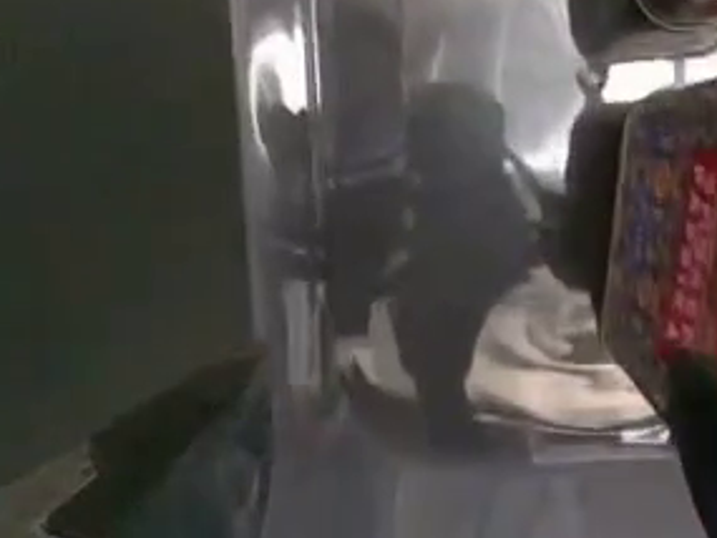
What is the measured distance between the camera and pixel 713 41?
18.3 centimetres

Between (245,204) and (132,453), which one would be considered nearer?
(132,453)

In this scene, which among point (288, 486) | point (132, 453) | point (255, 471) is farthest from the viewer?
point (288, 486)

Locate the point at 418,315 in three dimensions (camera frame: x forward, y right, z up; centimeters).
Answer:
(19.8, 1.5, -1.1)

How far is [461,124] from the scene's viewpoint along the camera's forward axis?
0.191 m

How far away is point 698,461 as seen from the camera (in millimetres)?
97

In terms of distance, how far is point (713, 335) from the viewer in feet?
0.365

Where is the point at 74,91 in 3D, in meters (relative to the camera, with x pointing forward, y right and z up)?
(0.203, -0.070, 0.044)

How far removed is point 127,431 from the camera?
80 millimetres

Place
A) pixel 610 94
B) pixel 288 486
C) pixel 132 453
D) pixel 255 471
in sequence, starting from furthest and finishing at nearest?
1. pixel 288 486
2. pixel 610 94
3. pixel 255 471
4. pixel 132 453

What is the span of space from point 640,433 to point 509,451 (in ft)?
0.104

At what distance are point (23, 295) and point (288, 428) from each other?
0.247 ft

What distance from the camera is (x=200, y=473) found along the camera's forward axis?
0.253 feet

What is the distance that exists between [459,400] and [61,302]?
0.338ft

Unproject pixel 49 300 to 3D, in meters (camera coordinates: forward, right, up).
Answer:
(0.211, -0.078, -0.008)

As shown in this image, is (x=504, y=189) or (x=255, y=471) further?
(x=504, y=189)

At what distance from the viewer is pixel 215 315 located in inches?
8.13

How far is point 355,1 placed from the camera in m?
0.191

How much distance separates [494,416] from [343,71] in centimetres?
9.1

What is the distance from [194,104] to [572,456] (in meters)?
0.126

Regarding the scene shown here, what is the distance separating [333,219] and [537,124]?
5.4cm

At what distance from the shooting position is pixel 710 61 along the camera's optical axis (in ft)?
0.603
